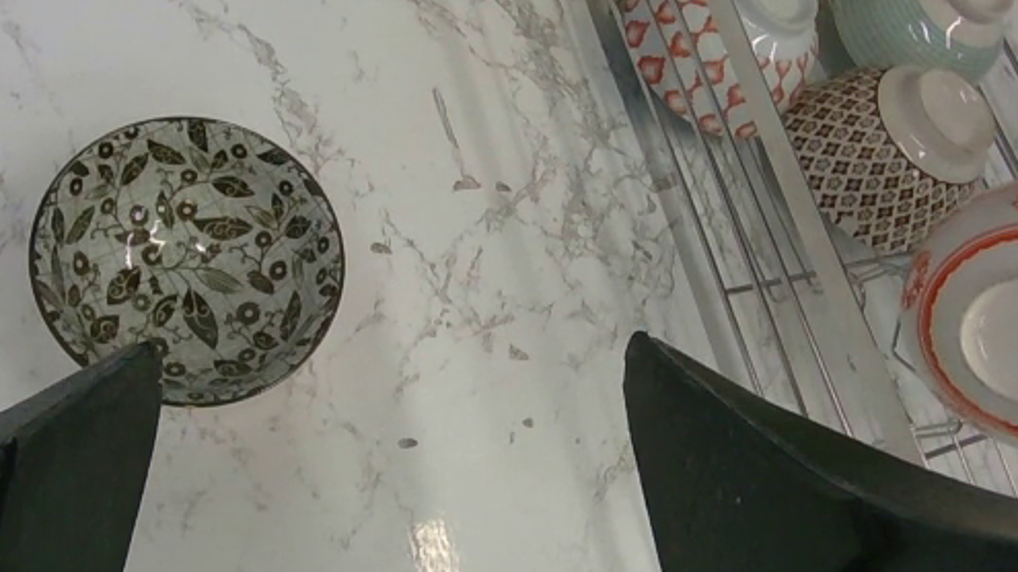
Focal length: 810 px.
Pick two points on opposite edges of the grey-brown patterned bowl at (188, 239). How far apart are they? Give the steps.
Real size ≈ 11.6 cm
Edge pixels: (48, 194), (330, 322)
Size in the image = √((330 − 48)² + (322 − 194)²) = 310 px
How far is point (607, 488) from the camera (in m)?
0.39
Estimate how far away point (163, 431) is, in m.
0.34
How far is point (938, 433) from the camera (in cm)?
46.5
